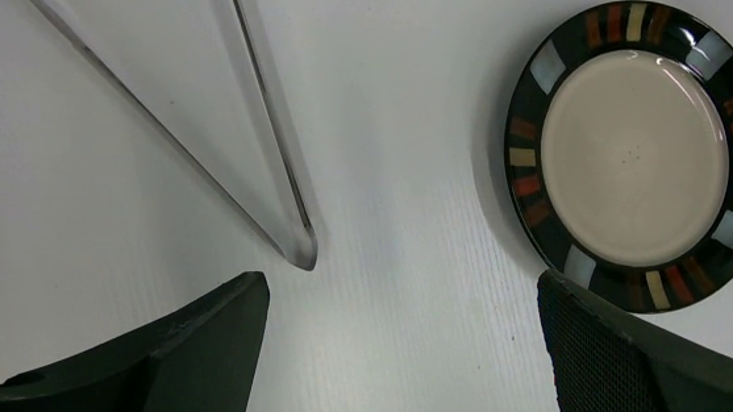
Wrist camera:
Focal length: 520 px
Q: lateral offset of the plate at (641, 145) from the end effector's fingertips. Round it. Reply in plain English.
Measured sideways from the fingers, the position of the plate at (641, 145) is 18 cm right.
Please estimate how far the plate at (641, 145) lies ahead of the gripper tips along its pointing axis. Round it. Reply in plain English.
The forward distance from the fingertips along the tool axis to the plate at (641, 145) is 21 cm.
